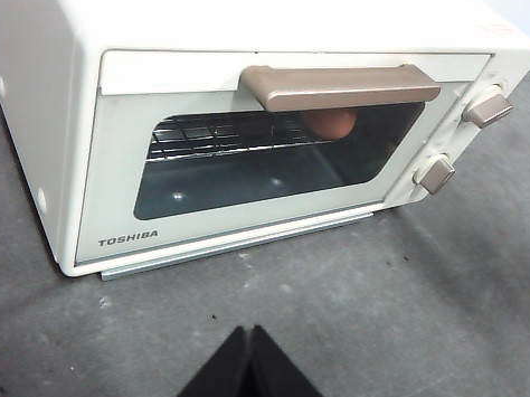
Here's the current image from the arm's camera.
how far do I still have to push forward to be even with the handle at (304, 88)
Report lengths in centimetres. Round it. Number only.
16

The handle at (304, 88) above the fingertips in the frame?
yes

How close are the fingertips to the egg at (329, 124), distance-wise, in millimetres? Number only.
277

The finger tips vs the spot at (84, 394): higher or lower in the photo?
higher

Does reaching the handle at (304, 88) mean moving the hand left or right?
right

